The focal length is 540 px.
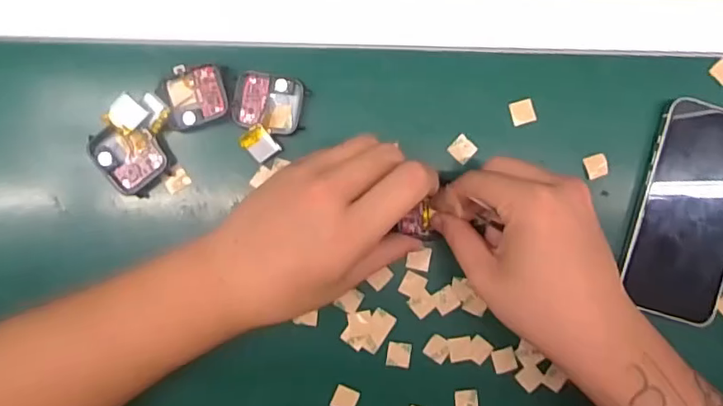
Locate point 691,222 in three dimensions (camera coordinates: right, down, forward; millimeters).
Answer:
(223, 13, 358)

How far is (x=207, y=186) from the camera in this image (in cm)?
34.6

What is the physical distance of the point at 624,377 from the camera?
27.7 centimetres

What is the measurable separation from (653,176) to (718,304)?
0.107m

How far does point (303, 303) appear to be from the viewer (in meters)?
0.297

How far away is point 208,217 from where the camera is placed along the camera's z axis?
13.67 inches

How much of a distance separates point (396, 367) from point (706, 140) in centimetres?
26.1

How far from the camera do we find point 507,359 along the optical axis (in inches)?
14.25

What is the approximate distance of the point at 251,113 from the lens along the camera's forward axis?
34.1cm

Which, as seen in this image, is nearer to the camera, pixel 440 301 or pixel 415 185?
pixel 415 185

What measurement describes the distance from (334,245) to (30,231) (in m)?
0.208

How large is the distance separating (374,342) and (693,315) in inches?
8.64

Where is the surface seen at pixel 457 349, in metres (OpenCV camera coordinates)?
(0.065, 0.098, 0.360)

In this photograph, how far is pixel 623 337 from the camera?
278mm

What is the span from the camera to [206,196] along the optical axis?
34.7 centimetres

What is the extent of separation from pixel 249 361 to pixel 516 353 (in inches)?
7.00

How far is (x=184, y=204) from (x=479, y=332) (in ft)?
0.693

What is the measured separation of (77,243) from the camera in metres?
0.342

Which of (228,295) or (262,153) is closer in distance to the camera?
(228,295)

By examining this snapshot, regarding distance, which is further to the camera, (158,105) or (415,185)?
(158,105)

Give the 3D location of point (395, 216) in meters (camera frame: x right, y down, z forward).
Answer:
(0.017, 0.007, 0.274)
